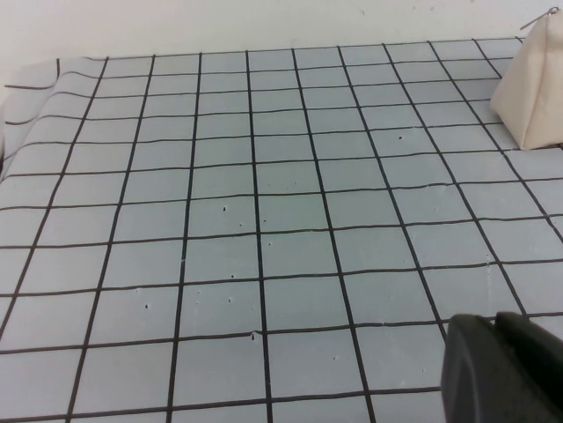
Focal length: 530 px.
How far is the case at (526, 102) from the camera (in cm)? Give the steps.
Physical size ≈ 10.6 cm
Edges: (526, 37), (526, 149)
Size in the image = 149 − 37 = 112 px
Depth = focal length × physical size / size in the image = 530 × 10.6 / 112 = 50.2 cm
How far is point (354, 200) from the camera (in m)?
0.475
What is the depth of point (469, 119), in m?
0.571
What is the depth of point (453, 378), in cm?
10.6
